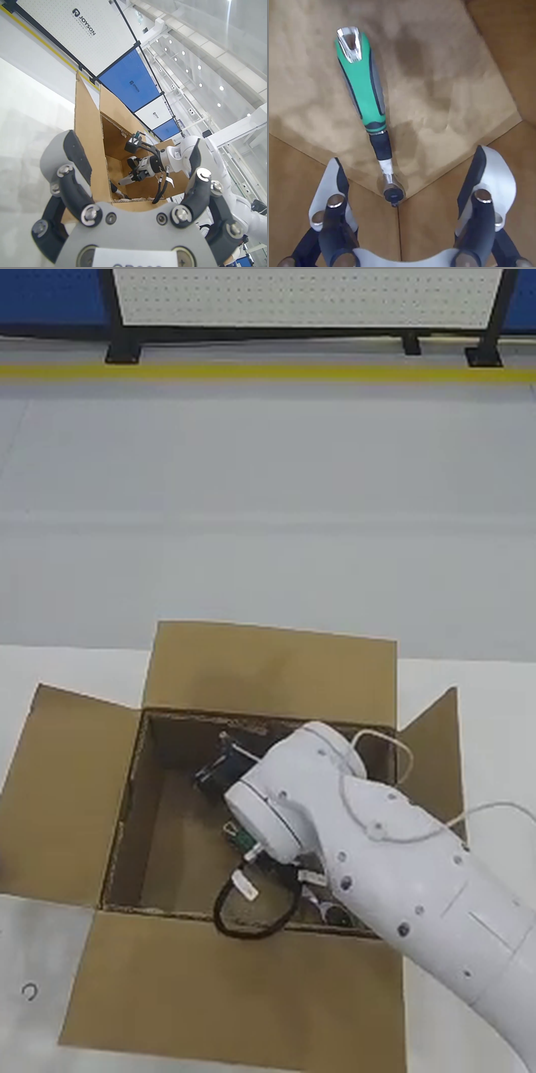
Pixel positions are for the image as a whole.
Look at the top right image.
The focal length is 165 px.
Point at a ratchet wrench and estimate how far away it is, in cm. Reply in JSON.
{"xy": [363, 89], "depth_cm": 13.6}
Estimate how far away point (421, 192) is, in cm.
24.4
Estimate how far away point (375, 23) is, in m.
0.128
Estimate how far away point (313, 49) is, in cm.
13.4
